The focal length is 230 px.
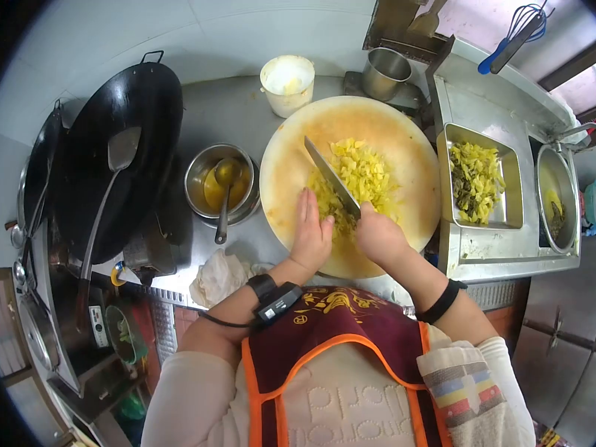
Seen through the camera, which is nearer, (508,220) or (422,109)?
(508,220)

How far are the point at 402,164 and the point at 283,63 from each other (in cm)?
34.7

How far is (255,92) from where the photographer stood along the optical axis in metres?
0.531

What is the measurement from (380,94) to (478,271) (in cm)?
46.4

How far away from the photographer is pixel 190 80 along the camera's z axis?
0.522 m

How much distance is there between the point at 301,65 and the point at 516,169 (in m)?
0.564

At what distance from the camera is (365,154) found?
417mm

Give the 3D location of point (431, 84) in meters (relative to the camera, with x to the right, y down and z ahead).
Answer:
(0.311, -0.341, 0.408)

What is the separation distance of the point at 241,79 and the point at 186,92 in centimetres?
16.9

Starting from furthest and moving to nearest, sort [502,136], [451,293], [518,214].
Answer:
[502,136] > [518,214] > [451,293]

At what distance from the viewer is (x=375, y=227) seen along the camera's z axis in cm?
32.7

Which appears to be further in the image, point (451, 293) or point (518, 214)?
point (518, 214)

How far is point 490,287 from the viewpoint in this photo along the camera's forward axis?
1.117 m

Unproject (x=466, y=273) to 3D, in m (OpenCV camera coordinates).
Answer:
(0.343, 0.102, 0.368)

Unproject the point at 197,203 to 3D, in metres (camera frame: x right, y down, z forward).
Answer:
(-0.228, -0.047, 0.480)

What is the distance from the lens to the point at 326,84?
541mm

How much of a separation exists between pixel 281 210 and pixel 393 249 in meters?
0.224

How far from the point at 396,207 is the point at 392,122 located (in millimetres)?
189

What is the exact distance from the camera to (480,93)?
0.396m

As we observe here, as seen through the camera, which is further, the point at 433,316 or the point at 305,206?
the point at 305,206

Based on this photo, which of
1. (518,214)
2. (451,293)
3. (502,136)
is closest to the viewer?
(451,293)

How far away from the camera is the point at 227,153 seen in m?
0.501

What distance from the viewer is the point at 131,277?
52.8 centimetres
